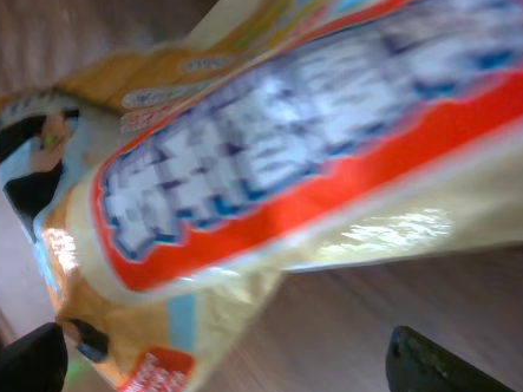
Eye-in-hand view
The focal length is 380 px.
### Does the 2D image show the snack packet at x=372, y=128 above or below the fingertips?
Above.

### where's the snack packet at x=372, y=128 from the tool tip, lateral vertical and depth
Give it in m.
Right: 0.026m, up: 0.055m, back: 0.005m.

